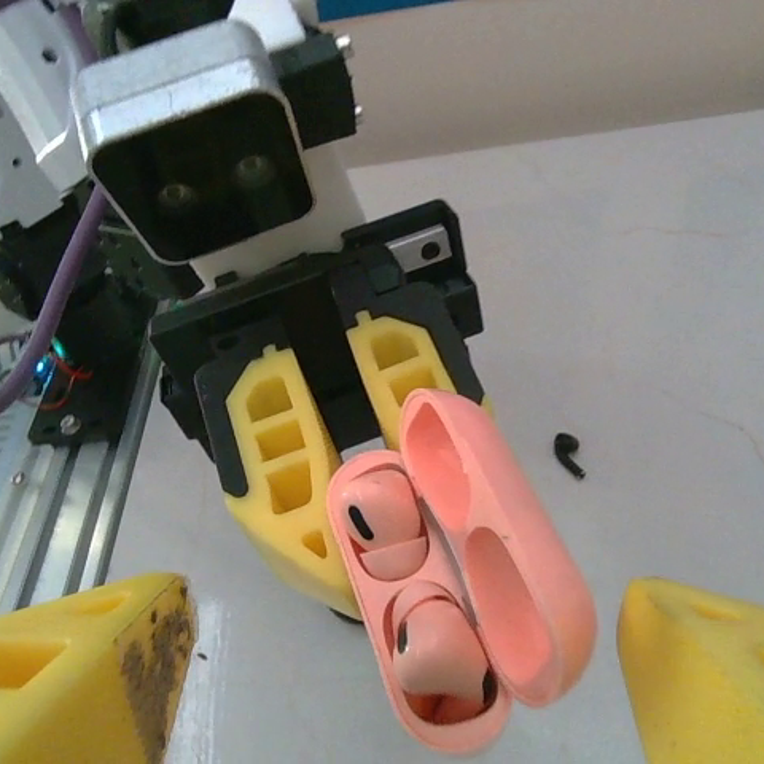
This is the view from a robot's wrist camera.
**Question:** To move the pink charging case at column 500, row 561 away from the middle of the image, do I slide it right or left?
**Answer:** right

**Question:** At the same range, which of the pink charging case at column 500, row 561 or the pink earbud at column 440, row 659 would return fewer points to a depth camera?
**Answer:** the pink earbud

